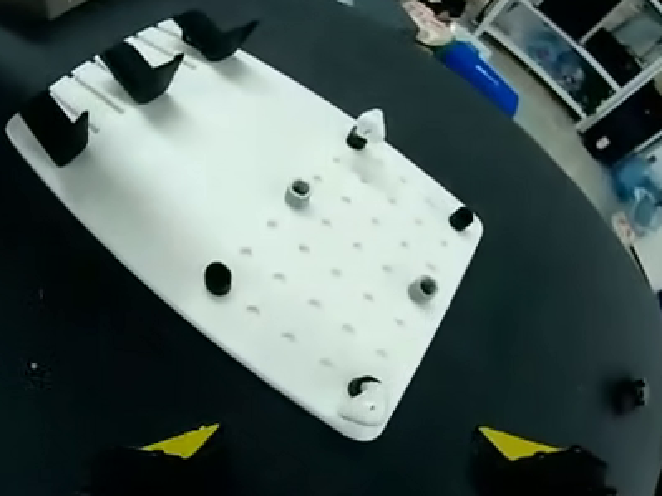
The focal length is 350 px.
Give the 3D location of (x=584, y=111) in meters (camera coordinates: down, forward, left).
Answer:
(-1.248, 2.217, -2.067)

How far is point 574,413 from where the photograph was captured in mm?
190

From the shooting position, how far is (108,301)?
0.137 m

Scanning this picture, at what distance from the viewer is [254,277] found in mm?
157

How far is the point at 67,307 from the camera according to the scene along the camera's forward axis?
0.130m

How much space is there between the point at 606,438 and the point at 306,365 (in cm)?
26.6

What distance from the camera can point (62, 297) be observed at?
0.130 m

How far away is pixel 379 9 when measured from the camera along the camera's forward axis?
1.977 feet

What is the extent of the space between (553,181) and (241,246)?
1.004ft

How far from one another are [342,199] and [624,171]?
3.008 meters

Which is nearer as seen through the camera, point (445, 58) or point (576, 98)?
point (445, 58)

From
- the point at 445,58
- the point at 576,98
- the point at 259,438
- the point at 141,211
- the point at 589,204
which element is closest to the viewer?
the point at 259,438

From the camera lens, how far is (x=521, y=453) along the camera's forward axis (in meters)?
0.067

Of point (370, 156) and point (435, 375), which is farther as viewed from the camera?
point (370, 156)

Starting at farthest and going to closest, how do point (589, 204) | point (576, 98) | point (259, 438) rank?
point (576, 98) → point (589, 204) → point (259, 438)

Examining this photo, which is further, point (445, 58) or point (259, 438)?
point (445, 58)

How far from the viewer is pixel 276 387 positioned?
0.140 m

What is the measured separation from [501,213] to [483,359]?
11.7cm

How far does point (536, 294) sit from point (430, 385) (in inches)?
4.68

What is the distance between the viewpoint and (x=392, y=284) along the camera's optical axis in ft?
0.579

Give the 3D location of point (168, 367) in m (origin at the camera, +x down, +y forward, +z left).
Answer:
(0.049, 0.134, 0.072)

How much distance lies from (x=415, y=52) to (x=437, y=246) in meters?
0.239

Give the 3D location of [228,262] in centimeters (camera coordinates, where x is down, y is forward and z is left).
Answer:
(0.6, 15.6, 4.7)
